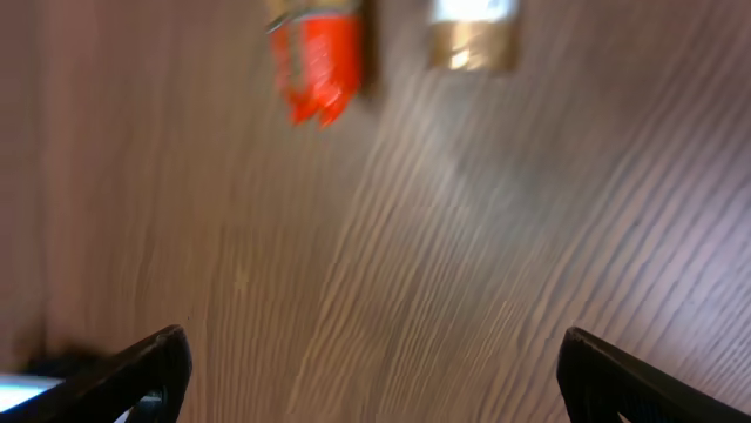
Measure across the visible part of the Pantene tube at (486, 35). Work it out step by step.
True size: about 5.8 cm
Endpoints: (431, 35), (518, 35)
Size in pixels = 518 - 431 = 87 px
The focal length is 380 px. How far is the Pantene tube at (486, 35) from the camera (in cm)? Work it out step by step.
Depth = focal length * true size / size in pixels = 380 * 5.8 / 87 = 25.3 cm
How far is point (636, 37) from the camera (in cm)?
22.8
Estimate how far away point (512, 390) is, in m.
0.316
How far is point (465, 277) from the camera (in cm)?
30.4
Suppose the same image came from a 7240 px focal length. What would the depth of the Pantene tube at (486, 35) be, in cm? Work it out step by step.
Depth = focal length * true size / size in pixels = 7240 * 5.8 / 87 = 482.7 cm
